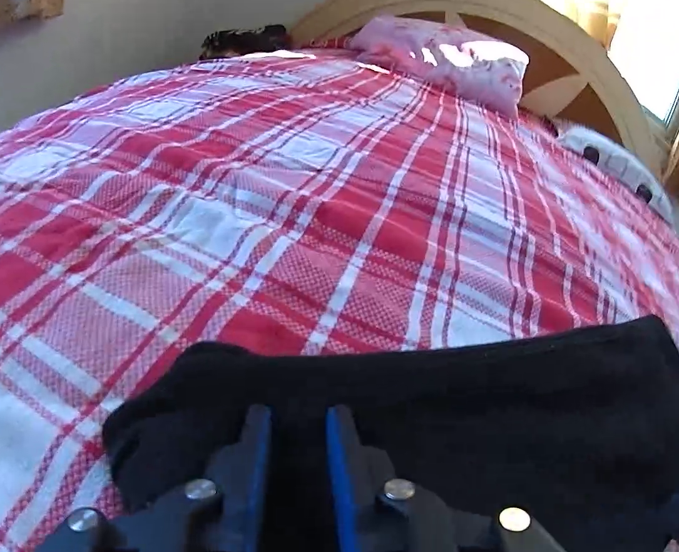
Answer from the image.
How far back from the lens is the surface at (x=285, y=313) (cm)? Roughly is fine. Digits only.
17
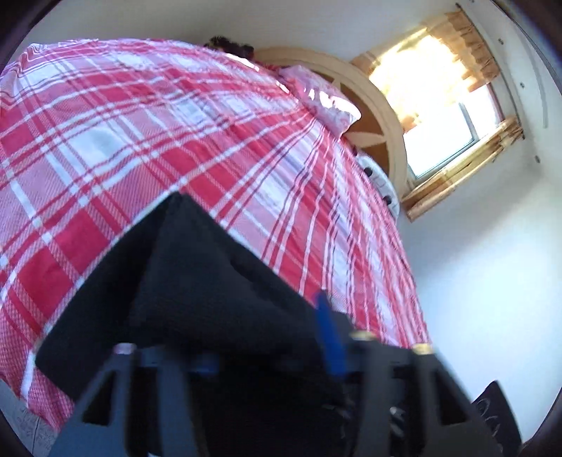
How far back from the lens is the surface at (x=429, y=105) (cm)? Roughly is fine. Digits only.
118
